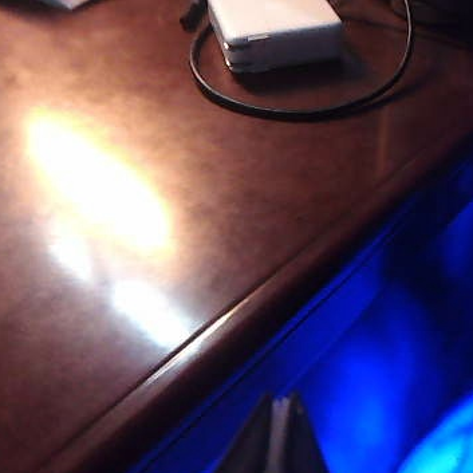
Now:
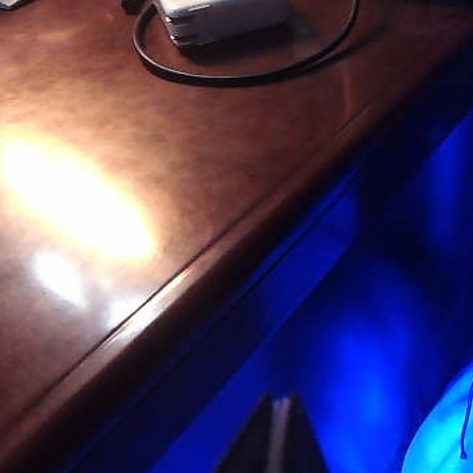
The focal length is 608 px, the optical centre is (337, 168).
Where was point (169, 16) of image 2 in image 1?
[228, 43]
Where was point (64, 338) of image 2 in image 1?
[112, 368]
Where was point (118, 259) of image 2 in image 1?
[166, 291]
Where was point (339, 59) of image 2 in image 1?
[388, 103]
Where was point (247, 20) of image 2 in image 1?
[301, 53]
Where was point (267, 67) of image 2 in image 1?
[317, 104]
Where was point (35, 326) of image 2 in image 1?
[84, 352]
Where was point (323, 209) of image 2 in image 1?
[363, 259]
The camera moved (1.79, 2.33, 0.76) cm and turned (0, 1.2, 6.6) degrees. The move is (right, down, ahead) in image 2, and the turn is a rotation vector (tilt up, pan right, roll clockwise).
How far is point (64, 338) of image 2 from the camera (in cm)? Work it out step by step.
In image 1: (112, 368)
Lens distortion: small
With the camera's turn undone = (112, 368) rotated by (0, -1.2, -6.6) degrees = (122, 395)
Parallax in x = 122 - 64 = 58 px
Pixels from centre = 122 - 337 = -215 px
Depth = (focal length × move right - pixels from centre × move ahead) / parallax = (608 × 1.79 - (-215) × 0.76) / 58 = (1088.32 - (-163.4)) / 58 = 1251.72 / 58 = 21.6 cm
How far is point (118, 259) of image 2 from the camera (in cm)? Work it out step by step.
In image 1: (166, 291)
Lens distortion: small
With the camera's turn undone = (166, 291) rotated by (0, -1.2, -6.6) degrees = (168, 311)
Parallax in y = 311 - 259 = 52 px
Pixels from centre = 311 - 168 = 143 px
Depth = (focal length × move down - pixels from centre × move ahead) / parallax = (608 × 2.33 - 143 × 0.76) / 52 = (1416.64 - 108.68) / 52 = 1307.96 / 52 = 25.2 cm
